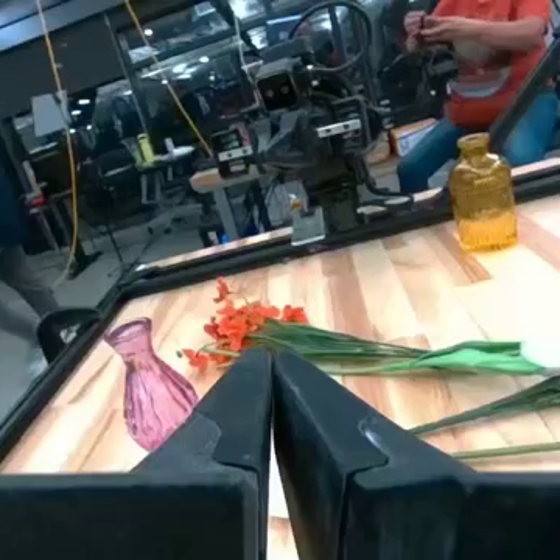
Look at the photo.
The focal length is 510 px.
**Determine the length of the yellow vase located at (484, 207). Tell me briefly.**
Estimated 13.1 centimeters.

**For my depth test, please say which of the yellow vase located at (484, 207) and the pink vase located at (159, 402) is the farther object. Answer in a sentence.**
The yellow vase, it's more distant.

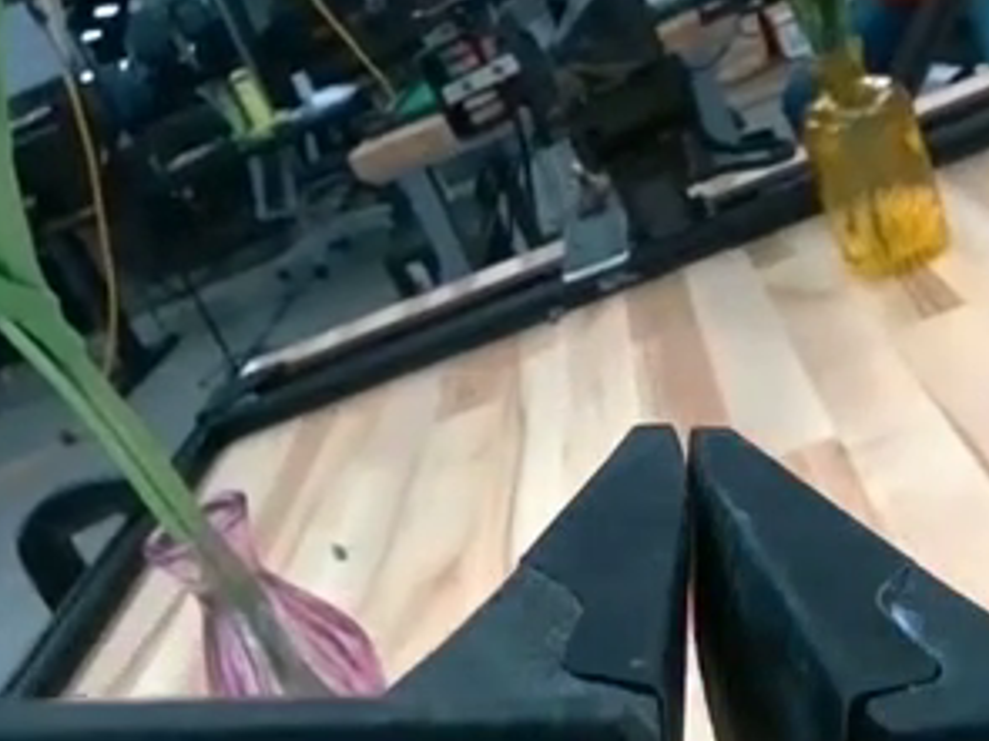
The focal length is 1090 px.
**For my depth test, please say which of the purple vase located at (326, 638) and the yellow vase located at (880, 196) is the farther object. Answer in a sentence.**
The yellow vase, it's more distant.

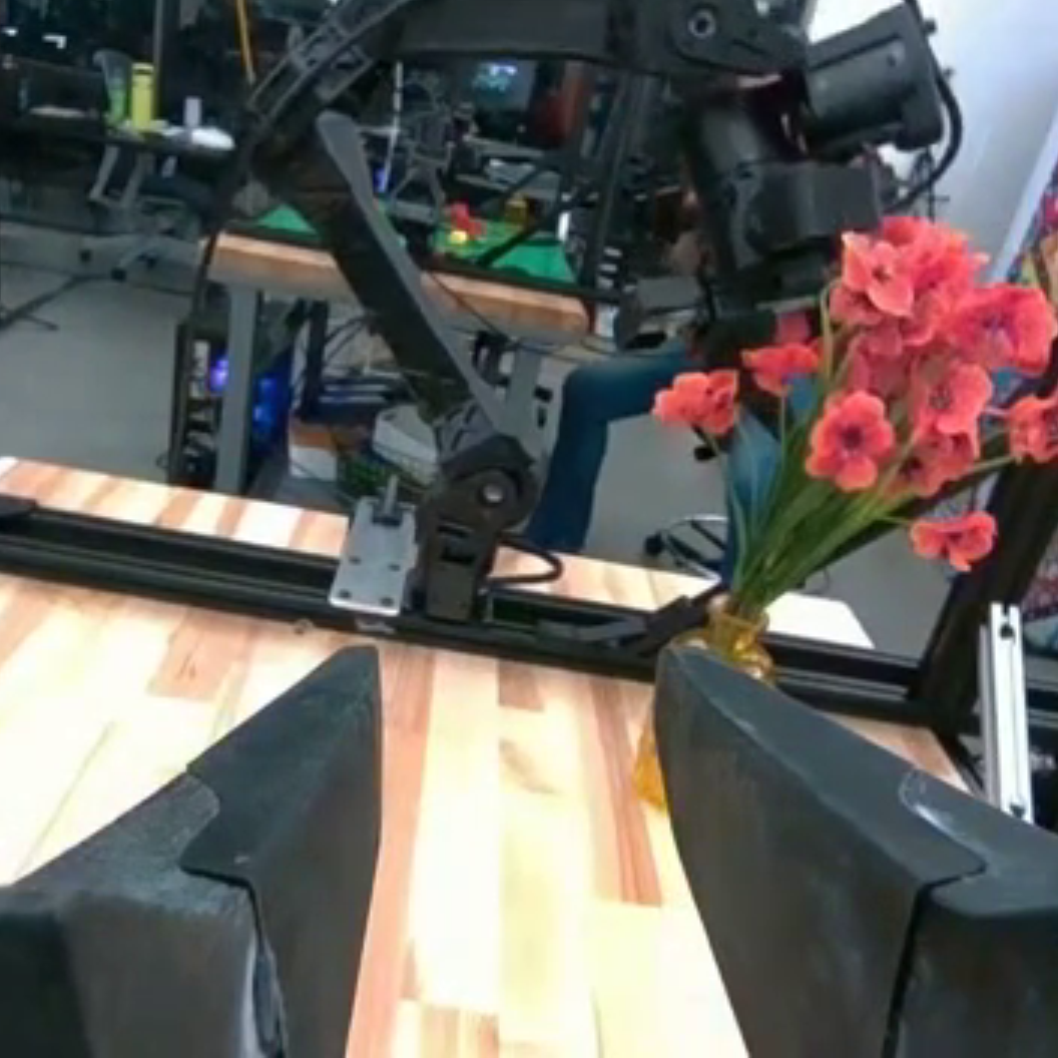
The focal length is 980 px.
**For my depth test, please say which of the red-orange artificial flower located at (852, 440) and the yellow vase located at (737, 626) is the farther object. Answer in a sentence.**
The yellow vase, it's more distant.

